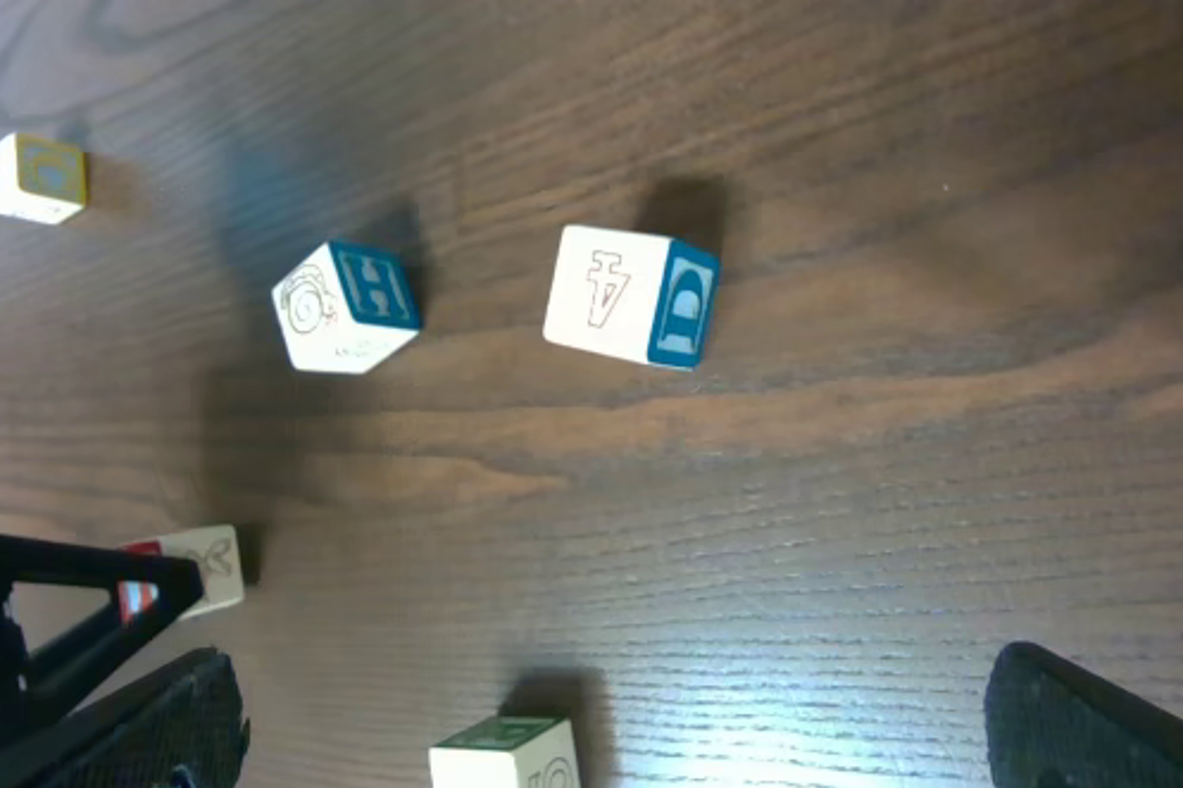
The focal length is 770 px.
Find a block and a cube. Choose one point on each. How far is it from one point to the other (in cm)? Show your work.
Block: pixel (634, 284), depth ≈ 18.1 cm
Cube: pixel (505, 765), depth ≈ 20.0 cm
Difference in the image plane ≈ 12.6 cm
Depth difference = 20.0 - 18.1 = 1.9 cm
Distance = √(difference in the image plane² + depth difference²) = √(12.6² + 1.9²) = 12.7 cm
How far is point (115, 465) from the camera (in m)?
0.36
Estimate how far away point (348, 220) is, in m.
0.28
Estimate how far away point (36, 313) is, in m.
0.40
